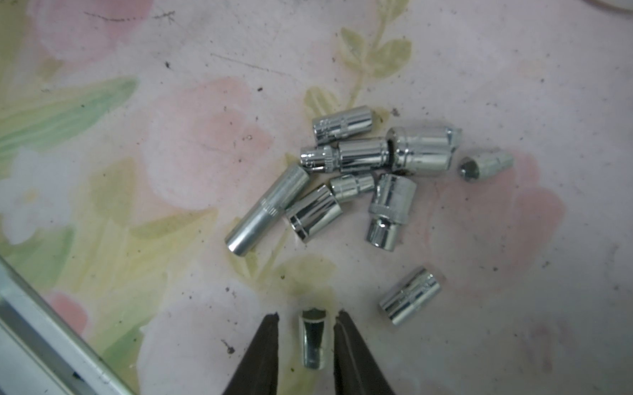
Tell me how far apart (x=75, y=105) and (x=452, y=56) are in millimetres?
189

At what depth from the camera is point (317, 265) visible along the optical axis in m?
0.115

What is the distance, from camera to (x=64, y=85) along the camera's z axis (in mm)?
113

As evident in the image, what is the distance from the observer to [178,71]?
0.377 ft

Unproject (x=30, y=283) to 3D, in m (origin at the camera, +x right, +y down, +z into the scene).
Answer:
(-0.141, 0.040, 0.111)

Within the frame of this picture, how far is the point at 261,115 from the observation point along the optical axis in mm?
116

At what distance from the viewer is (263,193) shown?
0.115 m

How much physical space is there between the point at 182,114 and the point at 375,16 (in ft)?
0.348

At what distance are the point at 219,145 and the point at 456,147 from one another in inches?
4.41

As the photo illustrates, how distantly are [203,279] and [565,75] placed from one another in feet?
0.646

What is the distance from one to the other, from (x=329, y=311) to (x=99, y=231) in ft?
0.387

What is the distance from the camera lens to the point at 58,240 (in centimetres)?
11.2

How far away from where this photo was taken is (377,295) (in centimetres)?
11.6

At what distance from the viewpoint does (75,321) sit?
111 millimetres

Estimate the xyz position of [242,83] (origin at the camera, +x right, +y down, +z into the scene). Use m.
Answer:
(-0.037, -0.053, 0.116)

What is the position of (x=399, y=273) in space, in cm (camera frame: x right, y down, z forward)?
(3.9, 3.3, 11.6)

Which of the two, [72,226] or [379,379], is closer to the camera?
[379,379]

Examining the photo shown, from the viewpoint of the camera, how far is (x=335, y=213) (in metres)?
0.101

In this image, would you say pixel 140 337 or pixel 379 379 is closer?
pixel 379 379

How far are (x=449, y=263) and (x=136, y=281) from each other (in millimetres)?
150
